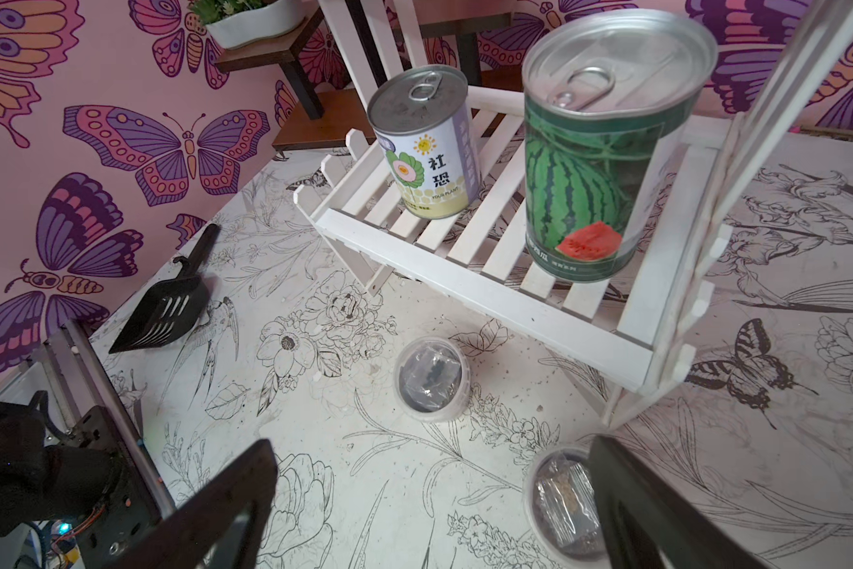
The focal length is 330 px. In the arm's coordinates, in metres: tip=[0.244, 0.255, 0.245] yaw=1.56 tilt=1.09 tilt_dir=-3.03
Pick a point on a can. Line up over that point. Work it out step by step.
Can: at (618, 72)
Where the gripper would land: (501, 498)
Offset right in the image ~ 0.086 m
Offset up in the image ~ 0.134 m
Image right, in the arm's axes = (cos(yaw), sin(yaw)) = (cos(1.56), sin(1.56)) = (0.011, 1.000)
Image up, in the arm's axes = (-sin(yaw), cos(yaw)) = (-1.000, 0.011)
Move = offset right * image right + offset up * image up = 0.086 * (0.011, 1.000) + 0.134 * (-1.000, 0.011) = (-0.133, 0.087) m
Target = tip + move = (0.244, 0.255) + (-0.133, 0.087) = (0.111, 0.342) m
Distance to move = sqrt((-0.133)**2 + 0.087**2) = 0.159 m
Lined up to begin with (within 0.02 m)? 0.159 >= 0.02, so no
